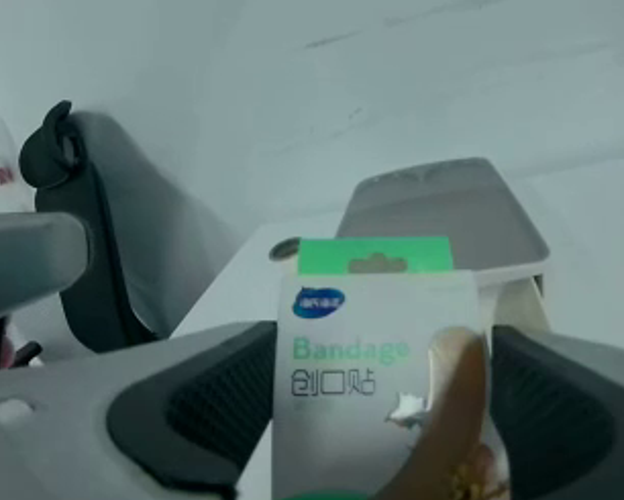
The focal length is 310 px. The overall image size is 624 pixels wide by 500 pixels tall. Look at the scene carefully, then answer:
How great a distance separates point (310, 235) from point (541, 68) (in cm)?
50.4

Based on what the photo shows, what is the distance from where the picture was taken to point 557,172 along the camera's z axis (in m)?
0.422

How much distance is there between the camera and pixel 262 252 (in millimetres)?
573

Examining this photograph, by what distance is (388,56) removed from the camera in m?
0.425

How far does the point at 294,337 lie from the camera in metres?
0.102

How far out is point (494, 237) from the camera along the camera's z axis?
24.3cm

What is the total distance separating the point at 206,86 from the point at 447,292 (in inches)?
24.20

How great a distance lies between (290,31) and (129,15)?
379 mm

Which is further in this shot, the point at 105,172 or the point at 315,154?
the point at 105,172

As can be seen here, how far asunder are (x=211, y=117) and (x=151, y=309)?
28.17 inches

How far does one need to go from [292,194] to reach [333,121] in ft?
0.584

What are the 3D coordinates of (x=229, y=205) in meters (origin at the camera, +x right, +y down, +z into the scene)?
(-0.185, -0.095, 0.693)

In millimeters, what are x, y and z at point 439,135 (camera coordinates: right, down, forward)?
(219, -194, 475)

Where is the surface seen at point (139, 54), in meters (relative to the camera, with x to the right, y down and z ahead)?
(-0.389, -0.383, 0.552)

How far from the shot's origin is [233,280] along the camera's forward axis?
525 mm

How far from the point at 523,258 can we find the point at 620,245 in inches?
7.96

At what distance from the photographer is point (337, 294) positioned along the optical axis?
10.4 centimetres

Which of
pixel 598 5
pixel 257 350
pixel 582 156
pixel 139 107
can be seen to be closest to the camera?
pixel 257 350

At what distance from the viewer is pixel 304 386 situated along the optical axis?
0.096 m

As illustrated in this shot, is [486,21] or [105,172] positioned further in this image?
[105,172]

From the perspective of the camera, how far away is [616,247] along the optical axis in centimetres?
25.6

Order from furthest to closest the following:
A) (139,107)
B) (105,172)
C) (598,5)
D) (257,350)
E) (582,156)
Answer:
(105,172) → (139,107) → (582,156) → (598,5) → (257,350)
